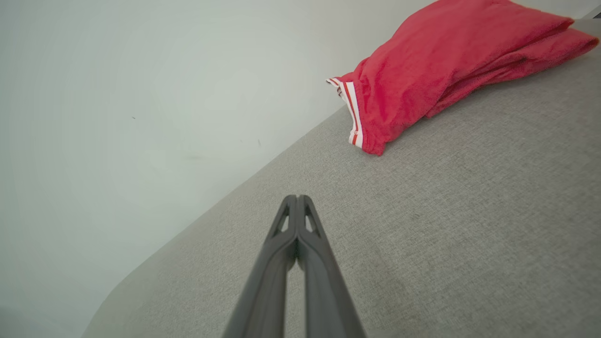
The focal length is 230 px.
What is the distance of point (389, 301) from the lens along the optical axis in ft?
0.49

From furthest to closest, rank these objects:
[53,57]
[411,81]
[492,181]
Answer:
[53,57] > [411,81] > [492,181]

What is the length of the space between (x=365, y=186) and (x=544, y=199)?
0.12 metres

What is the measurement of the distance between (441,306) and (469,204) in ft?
0.23

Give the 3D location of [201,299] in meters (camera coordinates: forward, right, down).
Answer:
(0.280, -0.119, 0.160)

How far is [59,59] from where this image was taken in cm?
33.3

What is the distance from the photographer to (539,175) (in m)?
0.14

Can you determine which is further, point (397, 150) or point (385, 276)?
point (397, 150)

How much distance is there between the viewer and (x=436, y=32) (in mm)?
227

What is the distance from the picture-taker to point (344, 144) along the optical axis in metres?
0.29

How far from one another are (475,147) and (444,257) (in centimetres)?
9.5

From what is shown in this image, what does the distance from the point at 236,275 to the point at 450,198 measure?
0.23 m

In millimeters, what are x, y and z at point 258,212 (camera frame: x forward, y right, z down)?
(322, -57, 62)

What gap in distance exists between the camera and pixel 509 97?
19.4cm

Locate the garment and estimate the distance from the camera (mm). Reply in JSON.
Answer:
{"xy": [423, 61], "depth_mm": 225}

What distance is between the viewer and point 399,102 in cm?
22.6

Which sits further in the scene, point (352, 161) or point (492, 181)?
point (352, 161)

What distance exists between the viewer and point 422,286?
0.475 feet
